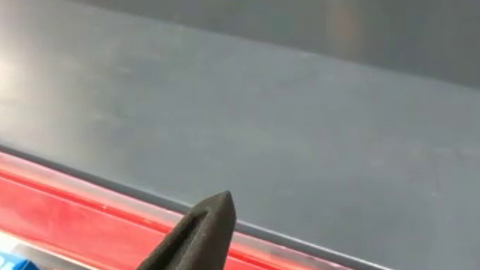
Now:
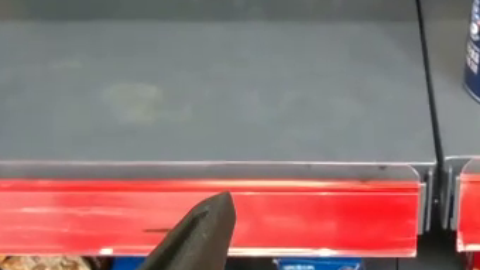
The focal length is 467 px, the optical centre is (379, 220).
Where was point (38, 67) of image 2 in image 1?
[449, 139]
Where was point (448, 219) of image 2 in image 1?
out of view
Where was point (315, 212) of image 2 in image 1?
out of view
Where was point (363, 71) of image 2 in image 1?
out of view
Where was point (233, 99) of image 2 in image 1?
out of view
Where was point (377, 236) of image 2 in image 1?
out of view
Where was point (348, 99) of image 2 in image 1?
out of view
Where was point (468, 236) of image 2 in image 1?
out of view
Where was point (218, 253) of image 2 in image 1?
on the gripper
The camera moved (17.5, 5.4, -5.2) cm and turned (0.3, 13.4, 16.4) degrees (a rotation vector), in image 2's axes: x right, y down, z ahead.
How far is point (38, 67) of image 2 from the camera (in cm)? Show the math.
Same point in image 1: (449, 139)
Lens distortion: small
Corrected for the turn = (449, 139) rotated by (-0.3, -13.4, -16.4) degrees = (315, 141)
Parallax in x = 315 - 38 = 277 px
Pixels from centre = 315 - 379 = -64 px
Depth = (focal length * move right - pixels from centre * move ahead) / parallax = (467 * 17.5 - (-64) * (-5.2)) / 277 = (8172.5 - 332.8) / 277 = 7839.7 / 277 = 28.3 cm
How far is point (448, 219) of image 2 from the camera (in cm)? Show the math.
Same point in image 1: out of view, so can't triangulate
Estimated depth: about 24.3 cm
